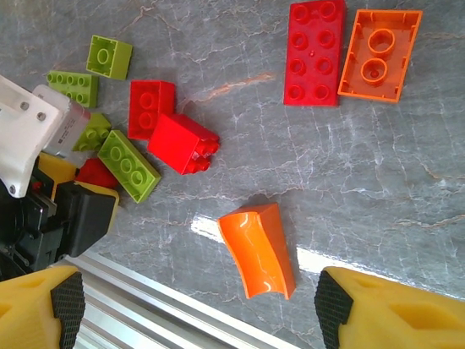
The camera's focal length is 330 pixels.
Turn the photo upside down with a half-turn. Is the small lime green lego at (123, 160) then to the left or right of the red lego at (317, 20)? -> Right.
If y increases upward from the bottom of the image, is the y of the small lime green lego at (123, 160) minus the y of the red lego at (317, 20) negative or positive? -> Negative.
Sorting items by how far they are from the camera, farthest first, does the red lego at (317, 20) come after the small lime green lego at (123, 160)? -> Yes.
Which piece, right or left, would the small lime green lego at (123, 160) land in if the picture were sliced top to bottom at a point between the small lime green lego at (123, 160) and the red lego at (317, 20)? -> Left.
